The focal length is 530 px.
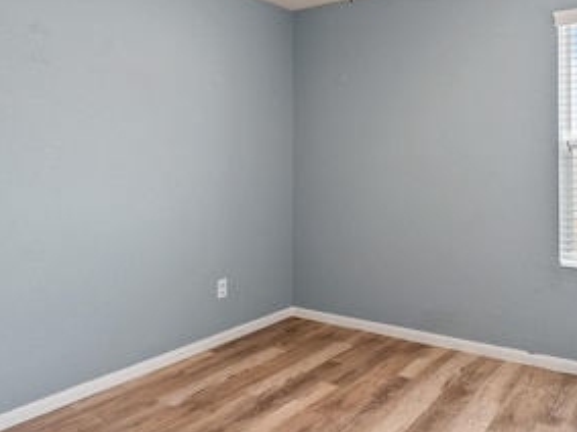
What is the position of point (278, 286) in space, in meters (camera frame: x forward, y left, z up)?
(4.35, 0.06, -0.54)

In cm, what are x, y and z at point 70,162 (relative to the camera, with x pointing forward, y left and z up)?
(288, 115, 30)

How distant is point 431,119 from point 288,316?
77.7 inches

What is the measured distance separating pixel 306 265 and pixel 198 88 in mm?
1699

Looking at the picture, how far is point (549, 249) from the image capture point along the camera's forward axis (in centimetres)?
316

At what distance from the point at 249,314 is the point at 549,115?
2.52 metres

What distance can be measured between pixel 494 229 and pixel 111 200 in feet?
7.78

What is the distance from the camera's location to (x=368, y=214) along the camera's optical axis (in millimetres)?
3975

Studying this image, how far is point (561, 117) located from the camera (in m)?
3.04

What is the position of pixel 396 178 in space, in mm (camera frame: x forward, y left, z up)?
(3798, -802, 290)

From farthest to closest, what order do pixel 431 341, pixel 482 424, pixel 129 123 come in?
pixel 431 341 → pixel 129 123 → pixel 482 424

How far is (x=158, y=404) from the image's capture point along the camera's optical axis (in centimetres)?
292

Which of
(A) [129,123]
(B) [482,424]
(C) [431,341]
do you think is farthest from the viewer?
(C) [431,341]

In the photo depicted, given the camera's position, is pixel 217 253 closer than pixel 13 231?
No

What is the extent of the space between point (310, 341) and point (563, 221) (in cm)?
187

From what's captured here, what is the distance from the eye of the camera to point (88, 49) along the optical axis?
2909 millimetres

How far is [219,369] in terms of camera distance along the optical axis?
11.0 ft

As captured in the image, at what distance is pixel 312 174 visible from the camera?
4270 millimetres

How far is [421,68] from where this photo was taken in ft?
11.8

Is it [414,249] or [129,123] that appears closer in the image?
[129,123]

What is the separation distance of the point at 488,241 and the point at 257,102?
195 cm

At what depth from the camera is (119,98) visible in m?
3.08

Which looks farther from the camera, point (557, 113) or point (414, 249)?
point (414, 249)
